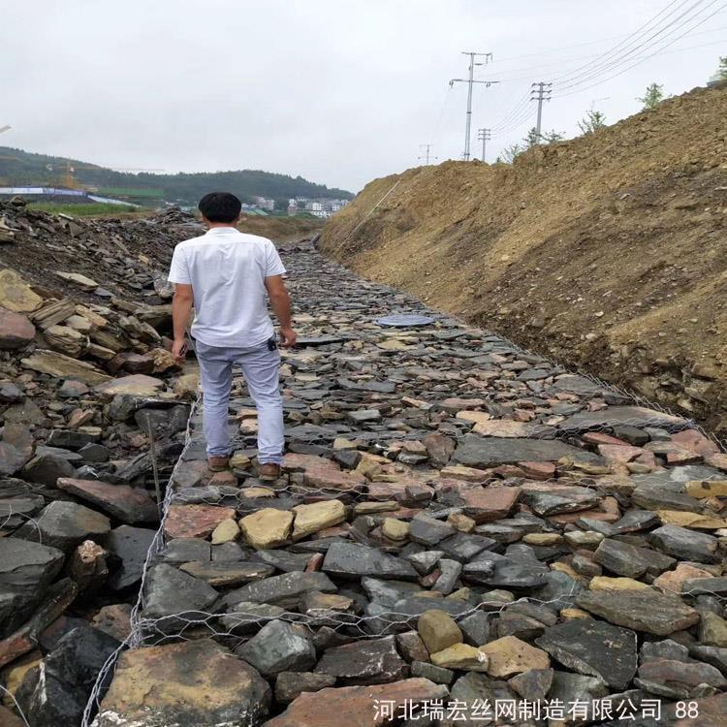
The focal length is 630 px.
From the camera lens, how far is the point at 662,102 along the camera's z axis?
48.5 ft

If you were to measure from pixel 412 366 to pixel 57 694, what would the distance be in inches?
223

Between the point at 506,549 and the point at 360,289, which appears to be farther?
the point at 360,289

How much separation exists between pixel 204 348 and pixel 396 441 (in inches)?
69.7

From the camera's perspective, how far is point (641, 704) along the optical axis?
90.0 inches

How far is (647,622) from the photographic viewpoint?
2658mm

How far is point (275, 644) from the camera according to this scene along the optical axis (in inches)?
102

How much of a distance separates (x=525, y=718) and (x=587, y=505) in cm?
182

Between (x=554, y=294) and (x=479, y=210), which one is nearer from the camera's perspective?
(x=554, y=294)

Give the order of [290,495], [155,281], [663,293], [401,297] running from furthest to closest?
[401,297]
[155,281]
[663,293]
[290,495]

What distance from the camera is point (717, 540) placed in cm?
342

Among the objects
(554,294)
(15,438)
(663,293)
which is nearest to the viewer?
(15,438)

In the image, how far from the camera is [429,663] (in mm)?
2498

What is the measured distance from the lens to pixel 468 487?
166 inches

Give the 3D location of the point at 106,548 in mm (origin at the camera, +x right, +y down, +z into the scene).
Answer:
(-1545, 1109, 3787)

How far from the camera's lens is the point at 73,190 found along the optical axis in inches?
1973

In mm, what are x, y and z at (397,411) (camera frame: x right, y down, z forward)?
(324, 451, 5934)

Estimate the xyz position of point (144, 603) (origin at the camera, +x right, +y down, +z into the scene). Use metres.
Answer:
(-1.01, 1.11, 2.91)

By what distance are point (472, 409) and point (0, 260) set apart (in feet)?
24.3

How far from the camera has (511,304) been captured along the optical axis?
10250 mm

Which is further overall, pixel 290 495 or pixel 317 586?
pixel 290 495

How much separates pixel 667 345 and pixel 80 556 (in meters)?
5.60

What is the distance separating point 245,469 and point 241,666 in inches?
84.2
